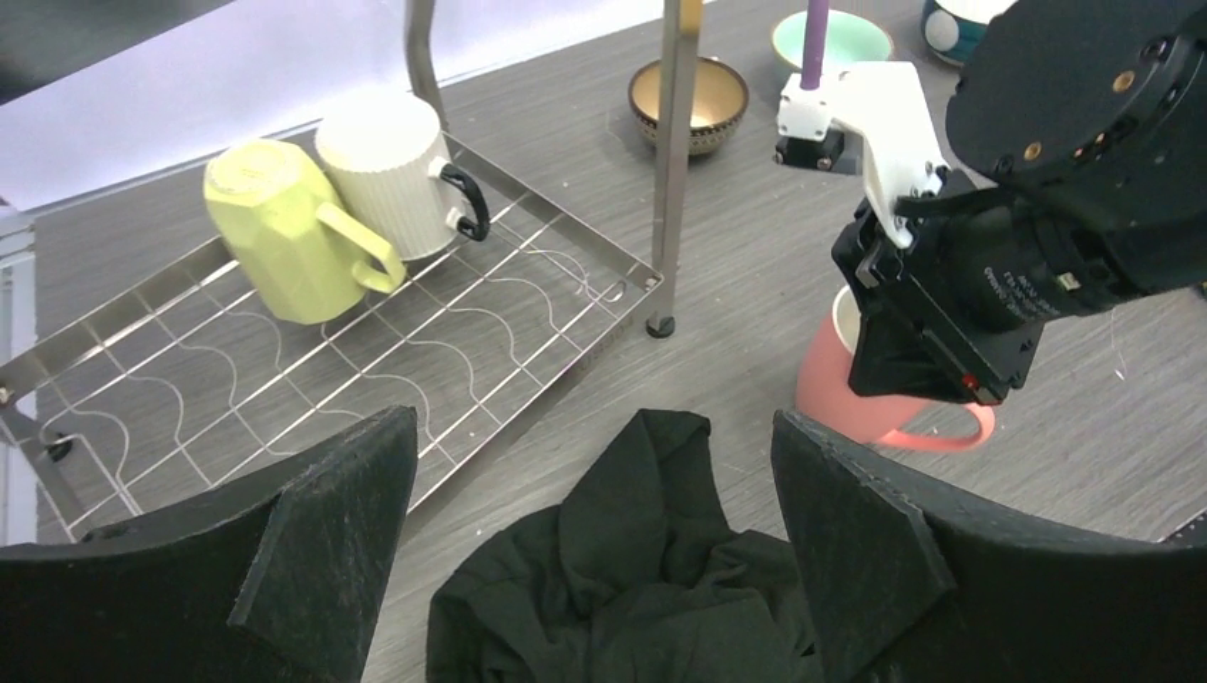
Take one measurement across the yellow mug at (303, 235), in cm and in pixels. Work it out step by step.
Physical size ≈ 12.5 cm
Opposite edges: (244, 144), (350, 308)
Size in pixels = sqrt((350 - 244)^2 + (308 - 144)^2) = 195 px
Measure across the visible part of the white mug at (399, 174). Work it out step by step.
Physical size ≈ 12.1 cm
Opposite edges: (356, 99), (442, 249)
Size in pixels = sqrt((442 - 356)^2 + (249 - 99)^2) = 173 px
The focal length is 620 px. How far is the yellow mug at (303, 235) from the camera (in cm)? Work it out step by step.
Depth = focal length * physical size / size in pixels = 620 * 12.5 / 195 = 39.7 cm
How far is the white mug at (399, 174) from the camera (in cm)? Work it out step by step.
Depth = focal length * physical size / size in pixels = 620 * 12.1 / 173 = 43.4 cm
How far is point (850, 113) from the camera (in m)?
0.23
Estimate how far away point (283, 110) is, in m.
0.66
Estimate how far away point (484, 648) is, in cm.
29.5
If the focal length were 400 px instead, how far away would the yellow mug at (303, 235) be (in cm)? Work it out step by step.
Depth = focal length * physical size / size in pixels = 400 * 12.5 / 195 = 25.6 cm
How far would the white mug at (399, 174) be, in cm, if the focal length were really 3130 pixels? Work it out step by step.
Depth = focal length * physical size / size in pixels = 3130 * 12.1 / 173 = 218.9 cm
